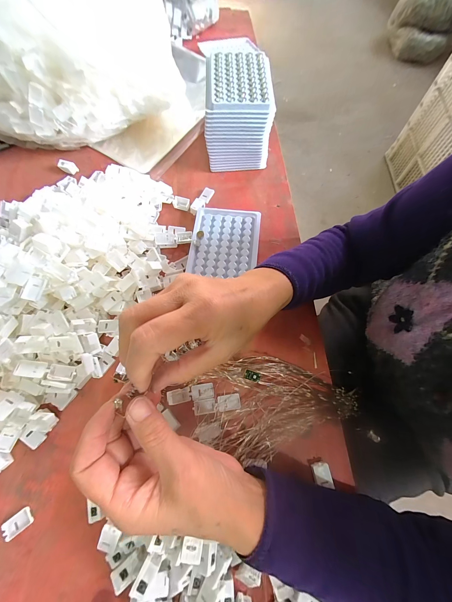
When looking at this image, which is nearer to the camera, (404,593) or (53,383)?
(404,593)

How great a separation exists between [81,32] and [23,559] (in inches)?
36.28

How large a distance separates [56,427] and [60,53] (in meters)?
0.494

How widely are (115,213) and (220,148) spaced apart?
198 mm

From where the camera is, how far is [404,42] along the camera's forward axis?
1.406 metres

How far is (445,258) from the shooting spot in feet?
0.669

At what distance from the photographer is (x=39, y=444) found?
270mm

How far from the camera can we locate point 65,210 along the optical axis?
0.289 metres

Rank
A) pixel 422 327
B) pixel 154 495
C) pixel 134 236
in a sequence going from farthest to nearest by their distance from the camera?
1. pixel 134 236
2. pixel 422 327
3. pixel 154 495

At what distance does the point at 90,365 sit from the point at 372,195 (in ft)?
4.236

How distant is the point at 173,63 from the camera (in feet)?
1.544

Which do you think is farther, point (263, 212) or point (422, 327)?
point (263, 212)

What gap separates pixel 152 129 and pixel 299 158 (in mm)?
923

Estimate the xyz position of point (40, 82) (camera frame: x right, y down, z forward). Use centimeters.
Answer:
(-26.4, -31.1, 33.1)

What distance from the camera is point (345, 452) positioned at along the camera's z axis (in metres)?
0.269

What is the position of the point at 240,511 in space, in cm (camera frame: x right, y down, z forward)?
(1.0, 14.2, 15.7)

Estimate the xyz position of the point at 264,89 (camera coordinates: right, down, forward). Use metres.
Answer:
(0.053, -0.296, 0.325)

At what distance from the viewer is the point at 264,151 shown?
0.377m

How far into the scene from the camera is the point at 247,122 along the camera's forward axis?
0.332 m

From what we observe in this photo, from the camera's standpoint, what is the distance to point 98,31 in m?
0.511

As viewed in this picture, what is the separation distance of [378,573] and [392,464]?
0.190 metres

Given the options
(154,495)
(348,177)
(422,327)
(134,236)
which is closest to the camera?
(154,495)

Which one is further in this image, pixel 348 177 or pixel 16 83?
pixel 348 177
